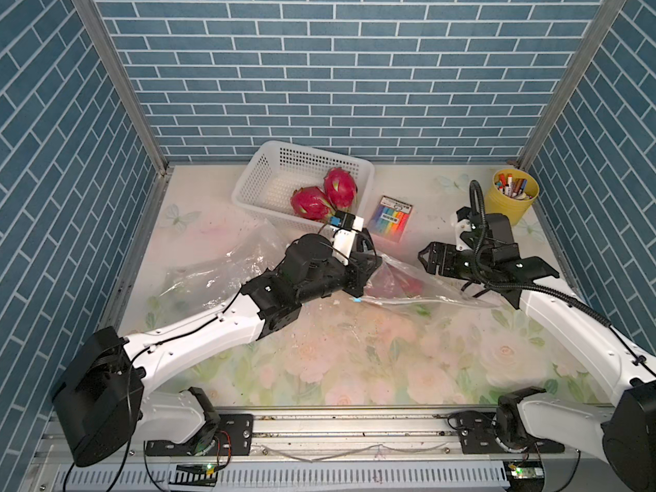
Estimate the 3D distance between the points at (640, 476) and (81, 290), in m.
1.01
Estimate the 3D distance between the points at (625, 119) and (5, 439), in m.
1.38
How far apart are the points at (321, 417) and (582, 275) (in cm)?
76.0
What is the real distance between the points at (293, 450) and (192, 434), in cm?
22.1
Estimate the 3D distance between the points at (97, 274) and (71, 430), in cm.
59.0
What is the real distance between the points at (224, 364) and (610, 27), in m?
1.18
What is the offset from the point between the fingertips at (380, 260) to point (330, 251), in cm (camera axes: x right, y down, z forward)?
-10.0, -3.8, -15.6
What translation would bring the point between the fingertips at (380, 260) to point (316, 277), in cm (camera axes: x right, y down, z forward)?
-12.2, 0.3, -14.9
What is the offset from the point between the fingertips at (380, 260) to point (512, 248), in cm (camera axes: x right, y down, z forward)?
21.2, -3.6, -9.8
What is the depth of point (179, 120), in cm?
113.8
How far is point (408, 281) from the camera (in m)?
0.82
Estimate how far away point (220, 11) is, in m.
0.89
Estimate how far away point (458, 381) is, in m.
0.82
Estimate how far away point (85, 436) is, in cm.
41.1
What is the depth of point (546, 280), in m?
0.57
